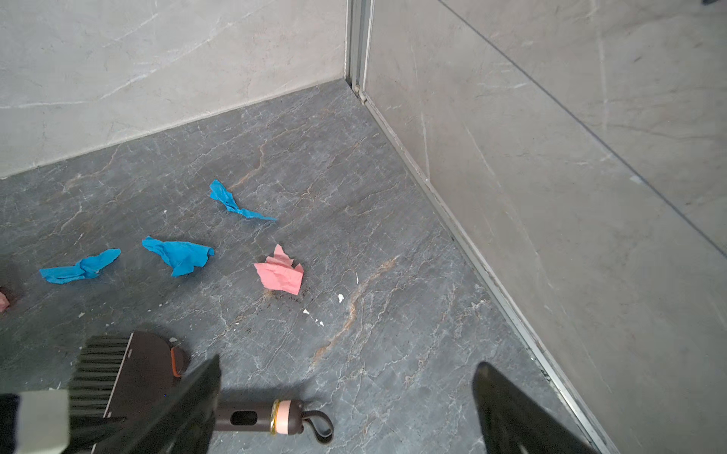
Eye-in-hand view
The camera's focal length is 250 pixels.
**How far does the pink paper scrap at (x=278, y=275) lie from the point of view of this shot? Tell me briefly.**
Somewhere near 0.326 m.

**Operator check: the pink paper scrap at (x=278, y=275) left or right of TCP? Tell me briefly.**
Hmm, left.

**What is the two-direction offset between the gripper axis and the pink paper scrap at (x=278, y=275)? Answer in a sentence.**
It's 0.085 m to the left and 0.110 m down in the gripper's frame.

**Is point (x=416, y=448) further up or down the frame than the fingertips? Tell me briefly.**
Point (x=416, y=448) is further down in the frame.

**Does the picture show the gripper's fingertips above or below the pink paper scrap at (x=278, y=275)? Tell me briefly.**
In the picture, the gripper's fingertips are below the pink paper scrap at (x=278, y=275).

